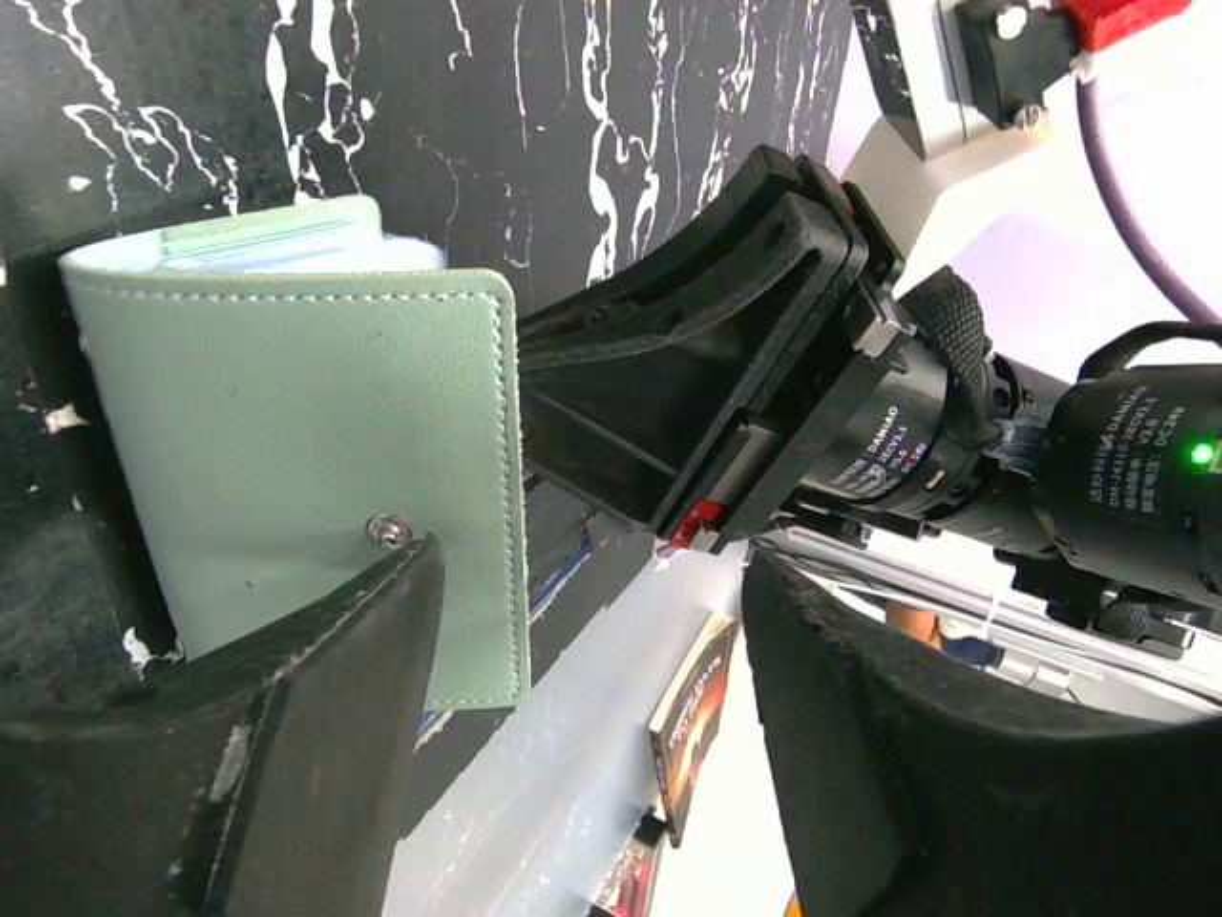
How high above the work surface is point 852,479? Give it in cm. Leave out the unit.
12.7
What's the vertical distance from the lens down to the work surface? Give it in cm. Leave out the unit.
14.4
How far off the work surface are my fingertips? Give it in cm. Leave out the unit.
9.1
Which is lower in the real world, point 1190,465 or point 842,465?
point 842,465
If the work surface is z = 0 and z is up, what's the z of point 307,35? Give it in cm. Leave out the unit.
0.0
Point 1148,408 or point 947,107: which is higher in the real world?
point 1148,408
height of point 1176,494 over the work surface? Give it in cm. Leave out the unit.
19.3
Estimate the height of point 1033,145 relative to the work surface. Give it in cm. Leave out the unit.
14.5
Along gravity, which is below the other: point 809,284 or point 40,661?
point 40,661
